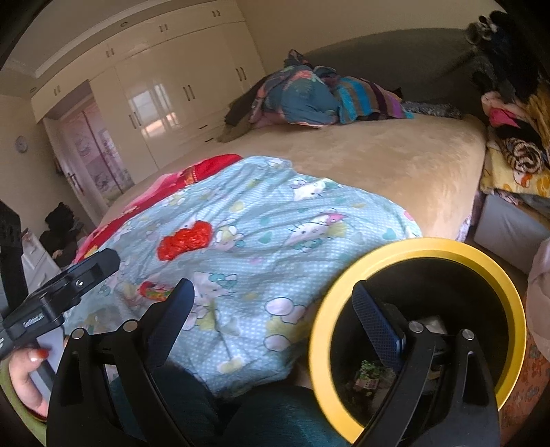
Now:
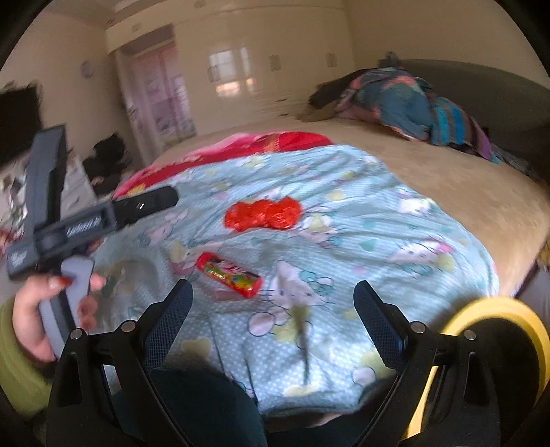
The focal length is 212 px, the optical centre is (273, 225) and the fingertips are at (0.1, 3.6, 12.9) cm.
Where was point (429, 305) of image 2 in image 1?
[319, 270]
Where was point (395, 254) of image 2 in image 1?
[290, 238]
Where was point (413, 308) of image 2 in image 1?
[303, 278]
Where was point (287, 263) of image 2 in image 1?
[199, 272]
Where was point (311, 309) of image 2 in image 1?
[216, 300]
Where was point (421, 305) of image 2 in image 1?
[311, 273]
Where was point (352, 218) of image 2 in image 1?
[252, 221]
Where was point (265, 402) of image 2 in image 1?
[211, 382]
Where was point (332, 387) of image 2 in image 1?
[251, 356]
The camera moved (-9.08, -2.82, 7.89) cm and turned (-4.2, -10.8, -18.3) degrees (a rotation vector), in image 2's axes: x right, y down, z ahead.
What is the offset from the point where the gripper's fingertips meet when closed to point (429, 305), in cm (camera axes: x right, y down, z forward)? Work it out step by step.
Match in image 1: (319, 270)
Lens distortion: too large to triangulate
Estimated depth ≈ 18.5 cm
Right of the camera ≈ 18.4 cm
Down from the camera ≈ 9.4 cm
From the fingertips = (right, down, depth) − fingertips = (18.4, 9.4, 18.5) − (0.1, 3.6, 12.9) = (18.3, 5.8, 5.6) cm
Would the fingertips close on that exact spot? no
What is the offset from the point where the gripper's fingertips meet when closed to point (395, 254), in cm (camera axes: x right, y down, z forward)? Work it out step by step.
Match in image 1: (290, 238)
Lens distortion: too large to triangulate
Estimated depth ≈ 27.3 cm
Right of the camera ≈ 18.1 cm
Down from the camera ≈ 4.3 cm
From the fingertips = (right, down, depth) − fingertips = (18.1, 4.3, 27.3) − (0.1, 3.6, 12.9) = (18.0, 0.7, 14.4) cm
Would the fingertips close on that exact spot? no
